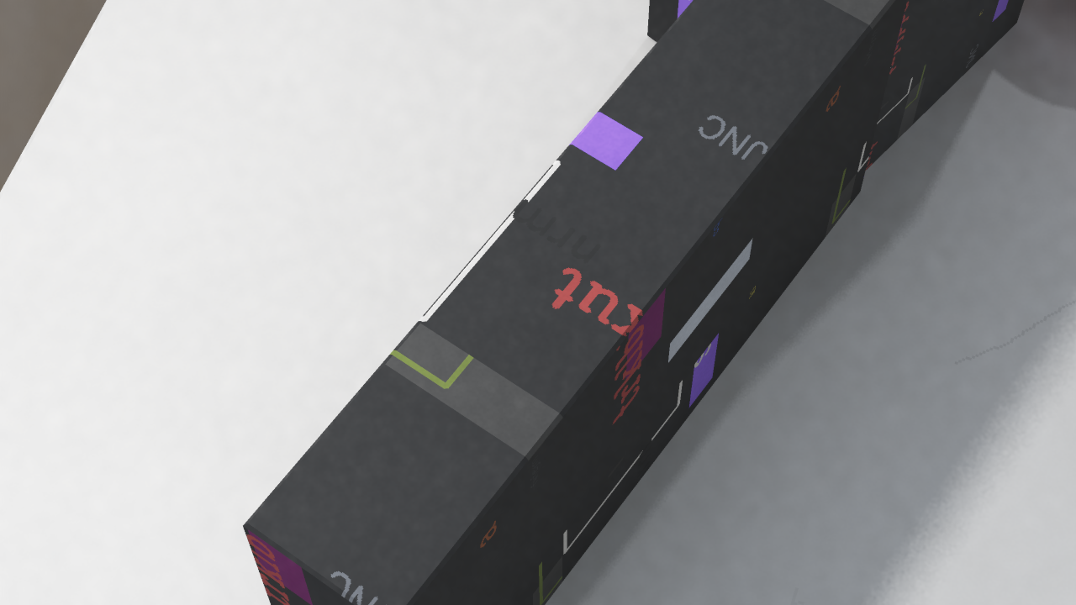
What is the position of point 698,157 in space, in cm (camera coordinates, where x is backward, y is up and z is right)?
(-42.1, 3.1, 3.4)

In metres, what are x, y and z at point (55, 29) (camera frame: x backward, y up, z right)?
(-1.012, 0.138, -0.244)

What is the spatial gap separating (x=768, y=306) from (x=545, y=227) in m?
0.106

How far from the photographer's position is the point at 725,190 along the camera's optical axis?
1.367 ft

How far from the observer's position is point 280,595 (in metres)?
0.407

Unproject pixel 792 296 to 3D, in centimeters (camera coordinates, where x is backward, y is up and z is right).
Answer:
(-50.8, 0.2, 6.5)

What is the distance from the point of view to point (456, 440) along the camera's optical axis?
0.389m

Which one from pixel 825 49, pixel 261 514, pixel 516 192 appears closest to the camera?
pixel 261 514

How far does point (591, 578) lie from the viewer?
47.1 cm

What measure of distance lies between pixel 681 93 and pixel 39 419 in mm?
182

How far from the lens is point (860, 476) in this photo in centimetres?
48.3

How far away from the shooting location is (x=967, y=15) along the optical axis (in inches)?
19.95

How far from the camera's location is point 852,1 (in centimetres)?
44.0

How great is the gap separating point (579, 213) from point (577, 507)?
70mm

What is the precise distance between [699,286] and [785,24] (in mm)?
61

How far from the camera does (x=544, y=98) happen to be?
1.766 feet

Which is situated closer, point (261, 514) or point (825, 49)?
point (261, 514)

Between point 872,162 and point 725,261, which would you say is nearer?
point 725,261

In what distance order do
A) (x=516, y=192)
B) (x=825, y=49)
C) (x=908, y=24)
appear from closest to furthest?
(x=825, y=49) < (x=908, y=24) < (x=516, y=192)

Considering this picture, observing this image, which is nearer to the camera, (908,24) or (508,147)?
(908,24)

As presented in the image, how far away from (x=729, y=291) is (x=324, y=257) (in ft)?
0.378

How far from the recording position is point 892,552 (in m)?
0.474
